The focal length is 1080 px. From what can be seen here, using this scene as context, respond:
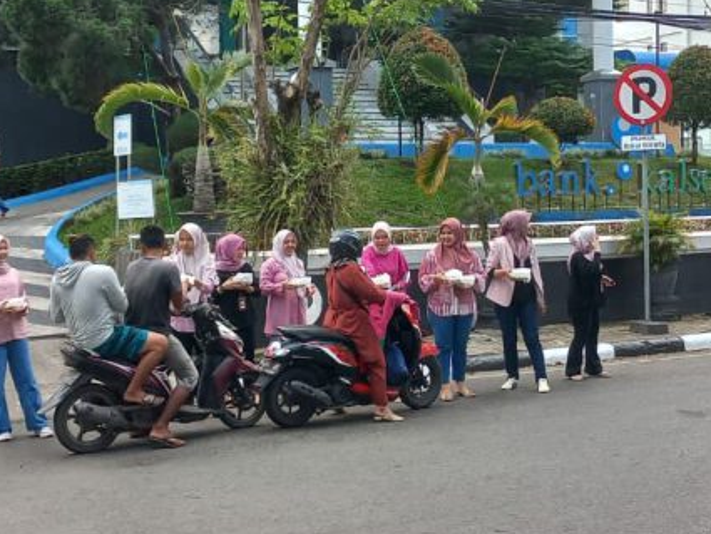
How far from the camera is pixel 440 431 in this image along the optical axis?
8.51m

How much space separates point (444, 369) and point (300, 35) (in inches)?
211

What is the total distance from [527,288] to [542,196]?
8654 millimetres

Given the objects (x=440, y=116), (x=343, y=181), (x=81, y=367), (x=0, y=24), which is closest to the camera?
(x=81, y=367)

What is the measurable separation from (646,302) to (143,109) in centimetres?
2156

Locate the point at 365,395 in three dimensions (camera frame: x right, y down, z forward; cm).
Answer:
(9, 105, 895)

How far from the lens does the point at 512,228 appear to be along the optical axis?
401 inches

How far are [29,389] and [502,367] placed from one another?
5.27 metres

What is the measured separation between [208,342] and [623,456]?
3371mm

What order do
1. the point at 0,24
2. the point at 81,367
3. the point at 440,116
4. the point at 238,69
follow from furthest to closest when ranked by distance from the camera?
the point at 0,24 > the point at 440,116 > the point at 238,69 > the point at 81,367

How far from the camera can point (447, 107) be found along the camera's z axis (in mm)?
20170

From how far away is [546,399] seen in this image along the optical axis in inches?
386

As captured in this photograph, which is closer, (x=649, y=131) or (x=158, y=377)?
(x=158, y=377)

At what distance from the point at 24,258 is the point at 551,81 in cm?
2208

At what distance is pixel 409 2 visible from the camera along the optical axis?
12.9 metres

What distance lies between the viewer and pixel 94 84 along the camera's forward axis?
79.8 feet

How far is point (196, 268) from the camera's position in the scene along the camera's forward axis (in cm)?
1014

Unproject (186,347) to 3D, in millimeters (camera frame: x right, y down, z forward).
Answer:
(-1463, 694, 9548)

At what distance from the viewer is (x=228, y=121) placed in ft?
46.6

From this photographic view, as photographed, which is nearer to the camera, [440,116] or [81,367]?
[81,367]

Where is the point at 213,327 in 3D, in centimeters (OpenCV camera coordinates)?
(-113, 48, 872)

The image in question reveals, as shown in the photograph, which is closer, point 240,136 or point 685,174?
point 240,136

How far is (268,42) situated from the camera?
1351 centimetres
